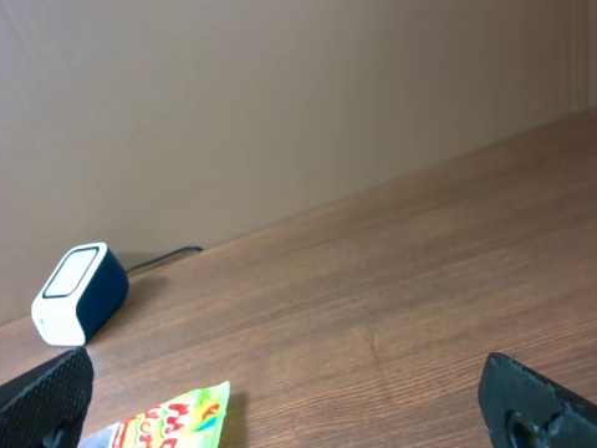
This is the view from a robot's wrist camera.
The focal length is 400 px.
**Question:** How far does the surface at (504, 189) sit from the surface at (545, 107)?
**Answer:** 20.9 cm.

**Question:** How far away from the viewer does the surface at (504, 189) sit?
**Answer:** 50.5 cm.

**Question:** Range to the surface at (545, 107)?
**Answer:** 61.5 cm.

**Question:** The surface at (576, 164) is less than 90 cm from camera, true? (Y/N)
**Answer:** Y.

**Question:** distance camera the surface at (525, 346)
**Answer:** 30.0 cm.

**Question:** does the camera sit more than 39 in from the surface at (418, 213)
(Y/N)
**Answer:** N.

